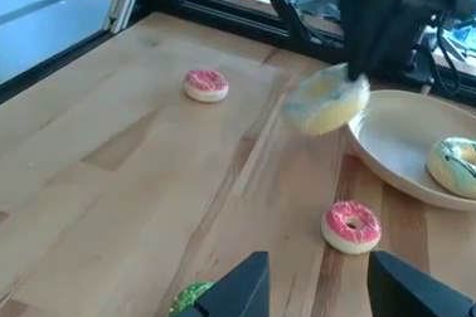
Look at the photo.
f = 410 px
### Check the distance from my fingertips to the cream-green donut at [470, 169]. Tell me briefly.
328 mm, roughly.

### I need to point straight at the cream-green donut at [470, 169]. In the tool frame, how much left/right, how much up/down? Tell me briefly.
It's 163 mm to the right and 55 mm down.

